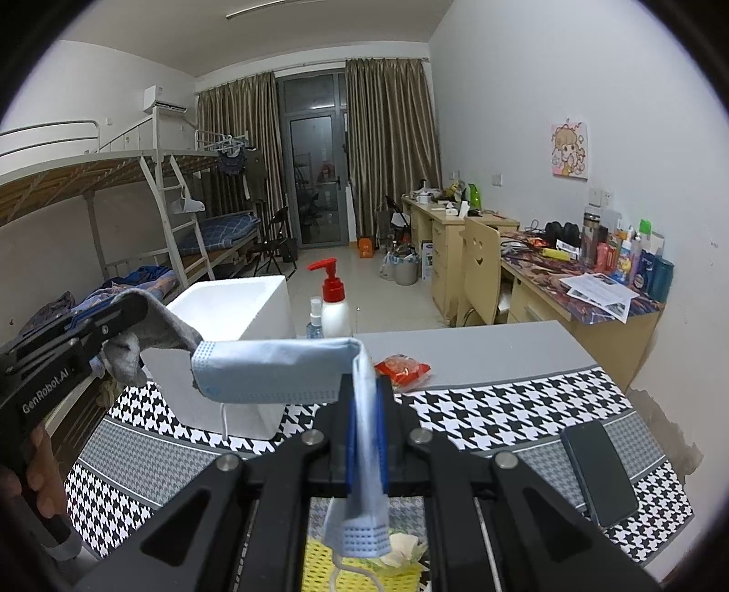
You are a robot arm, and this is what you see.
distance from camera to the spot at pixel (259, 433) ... 12.5 inches
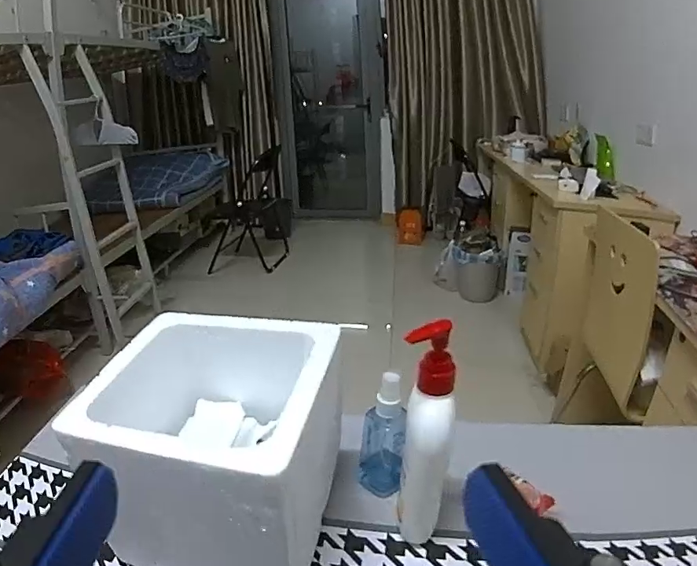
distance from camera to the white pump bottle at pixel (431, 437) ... 12.9 inches
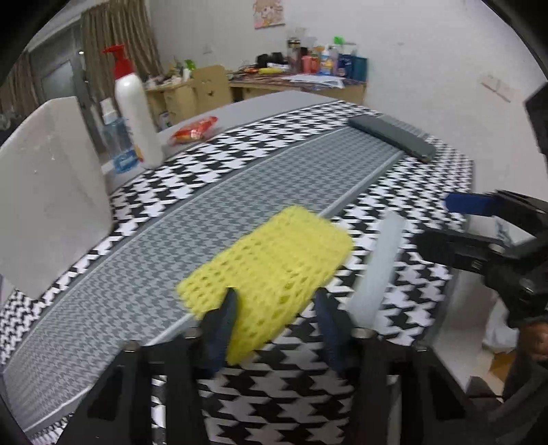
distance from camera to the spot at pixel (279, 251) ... 5.8 inches
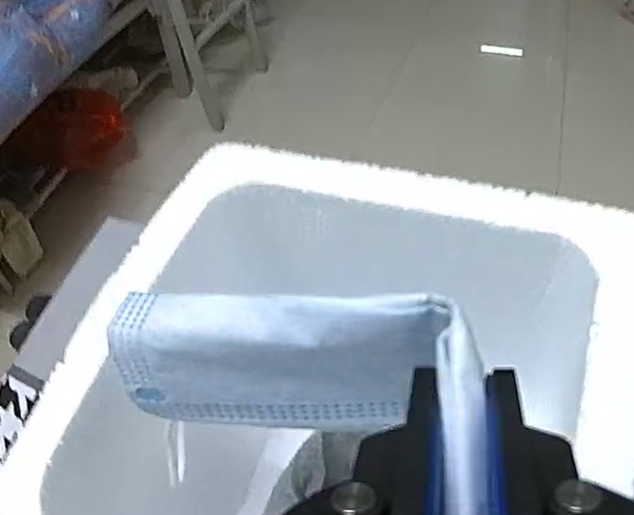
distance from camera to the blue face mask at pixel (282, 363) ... 5.1 inches
